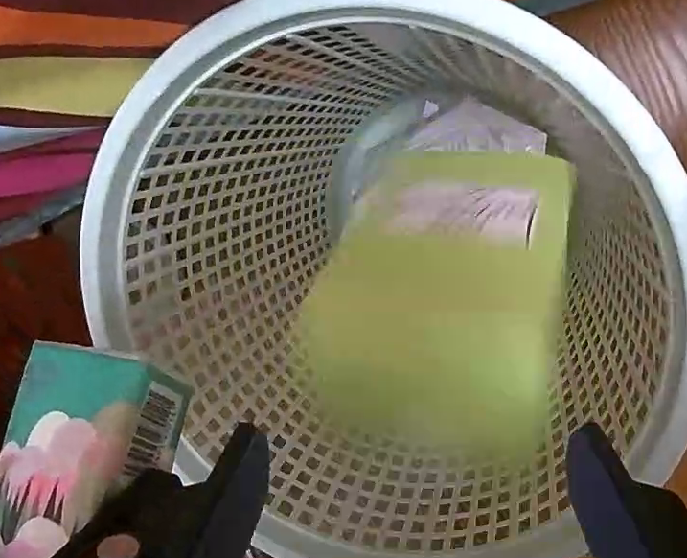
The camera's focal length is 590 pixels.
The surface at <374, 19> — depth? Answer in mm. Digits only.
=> 178
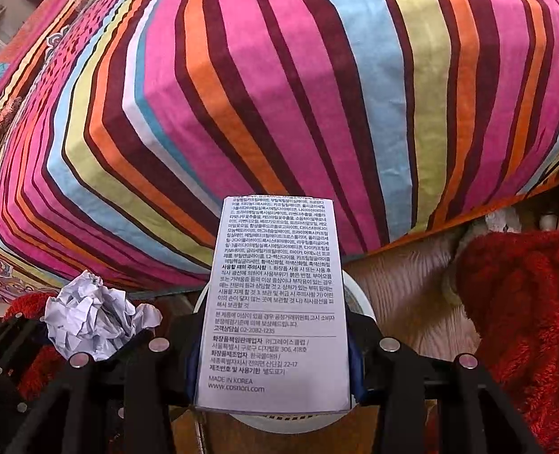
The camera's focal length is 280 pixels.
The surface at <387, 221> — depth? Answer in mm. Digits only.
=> 311
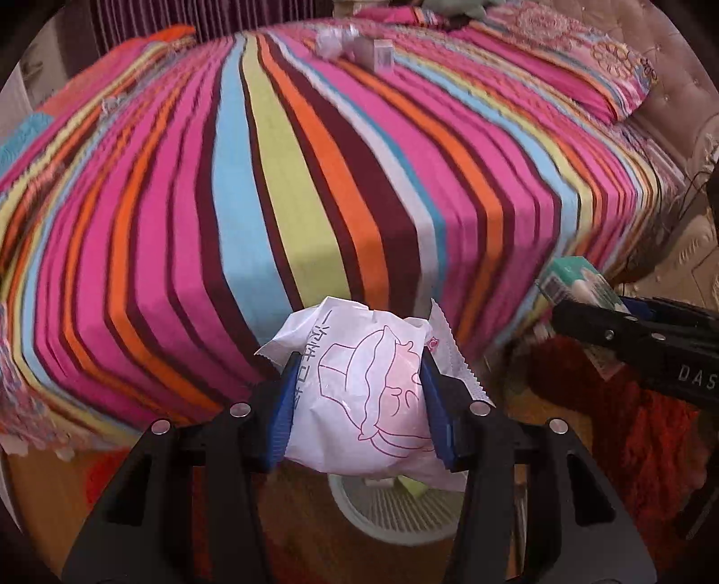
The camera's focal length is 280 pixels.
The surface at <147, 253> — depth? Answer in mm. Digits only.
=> 147
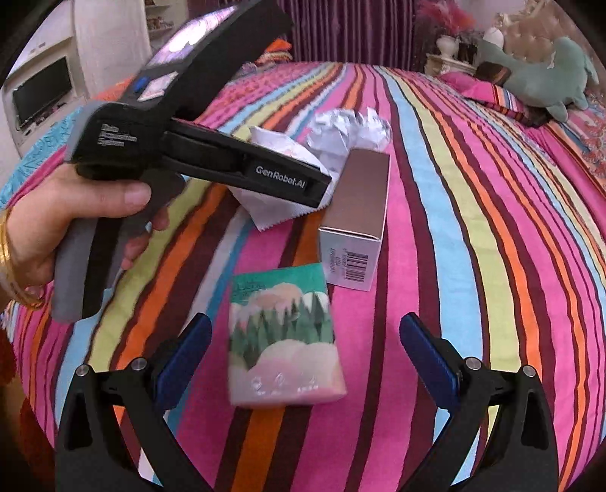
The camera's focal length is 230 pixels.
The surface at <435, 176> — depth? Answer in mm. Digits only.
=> 223
